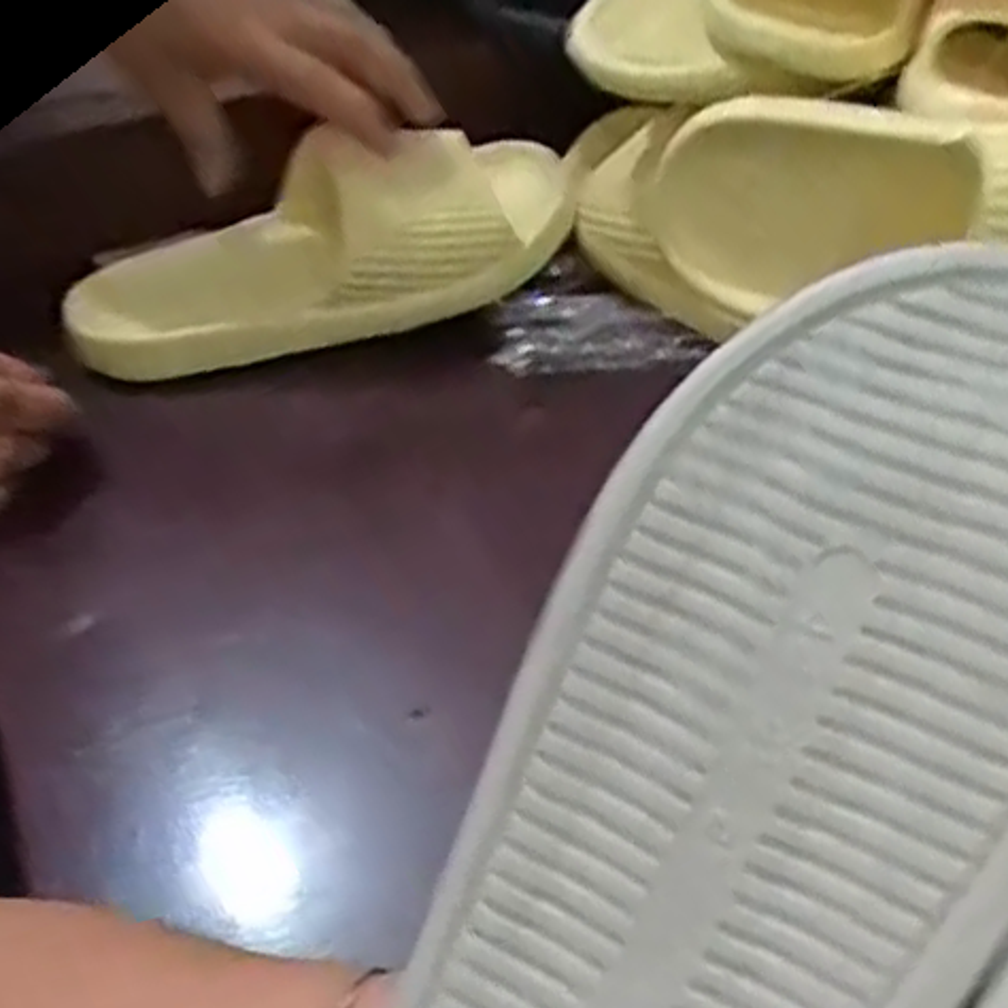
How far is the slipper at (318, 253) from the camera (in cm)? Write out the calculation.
Opposite edges: (65, 295), (572, 182)
Physical span parallel to the image plane ≈ 26.4 cm
Span in pixels = √((572 − 65)² + (295 − 182)²) = 519 px
Focal length ≈ 1250 px
Depth = focal length × physical span ÷ span in pixels = 1250 × 26.4 ÷ 519 = 63.6 cm
